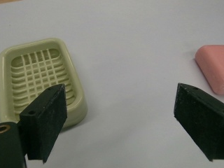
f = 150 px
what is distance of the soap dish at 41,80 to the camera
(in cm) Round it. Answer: 19 cm
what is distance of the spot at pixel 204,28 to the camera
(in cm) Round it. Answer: 30 cm
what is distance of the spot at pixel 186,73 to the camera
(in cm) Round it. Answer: 23 cm
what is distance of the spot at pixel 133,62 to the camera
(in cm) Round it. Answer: 24 cm
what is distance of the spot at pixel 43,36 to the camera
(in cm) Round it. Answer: 26 cm
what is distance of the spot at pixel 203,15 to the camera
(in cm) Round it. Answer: 33 cm
